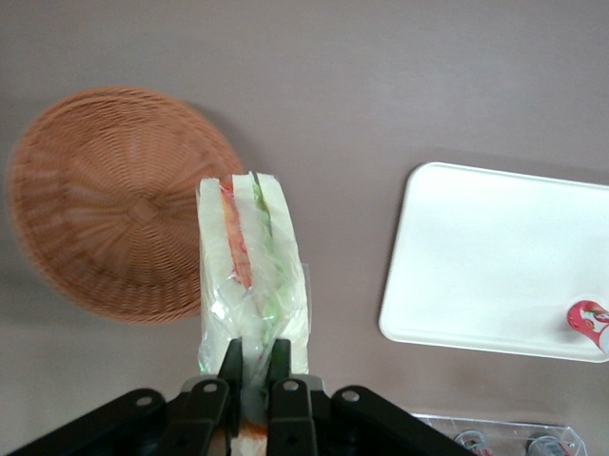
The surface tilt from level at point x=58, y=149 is 53 deg.
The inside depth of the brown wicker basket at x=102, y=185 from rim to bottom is 4 cm.
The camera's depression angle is 75 deg.
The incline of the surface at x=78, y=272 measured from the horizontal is 59 deg.
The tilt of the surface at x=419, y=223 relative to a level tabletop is 1 deg.
